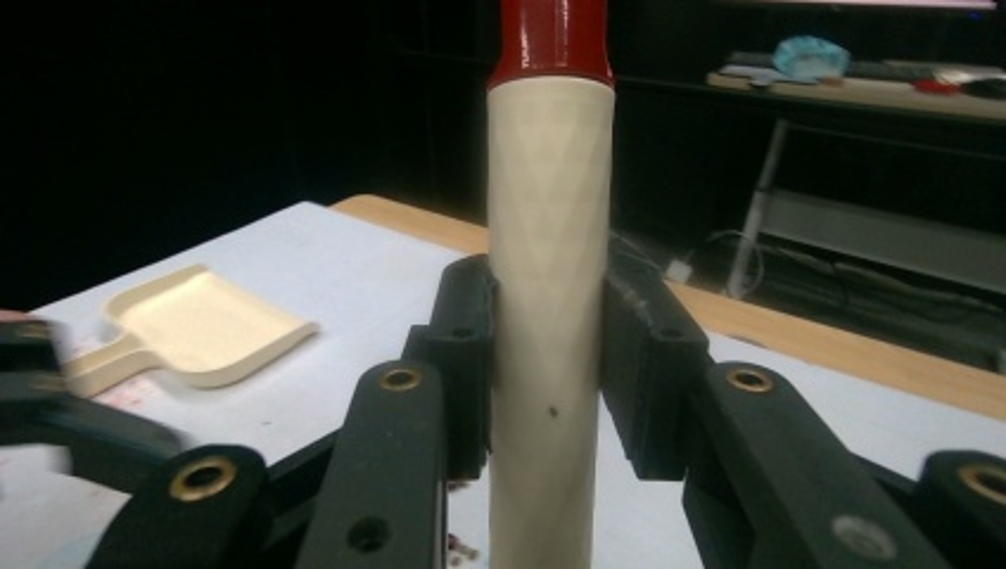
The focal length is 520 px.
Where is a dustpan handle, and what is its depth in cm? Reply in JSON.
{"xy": [103, 368], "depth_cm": 36.8}
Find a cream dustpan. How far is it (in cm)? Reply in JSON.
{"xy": [205, 330], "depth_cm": 43.3}
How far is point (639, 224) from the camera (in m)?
1.949
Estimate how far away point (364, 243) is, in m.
0.575
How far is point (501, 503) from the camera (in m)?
0.102
